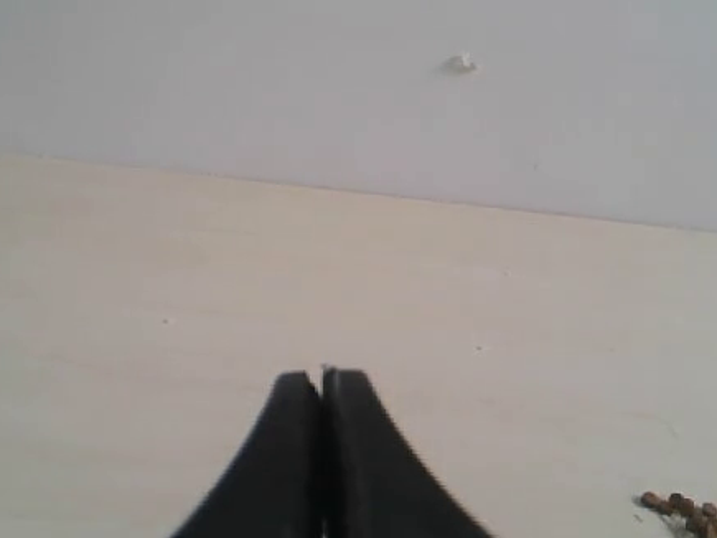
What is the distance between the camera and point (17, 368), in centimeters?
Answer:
Point (17, 368) sits about 45.8 cm away.
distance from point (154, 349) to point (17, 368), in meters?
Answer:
It comes to 0.078 m.
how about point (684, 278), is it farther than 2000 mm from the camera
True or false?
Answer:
False.
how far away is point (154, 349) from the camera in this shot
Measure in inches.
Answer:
Point (154, 349) sits about 19.4 in away.
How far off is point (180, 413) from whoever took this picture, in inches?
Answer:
17.6 in, roughly.
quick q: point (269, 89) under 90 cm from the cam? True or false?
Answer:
True.
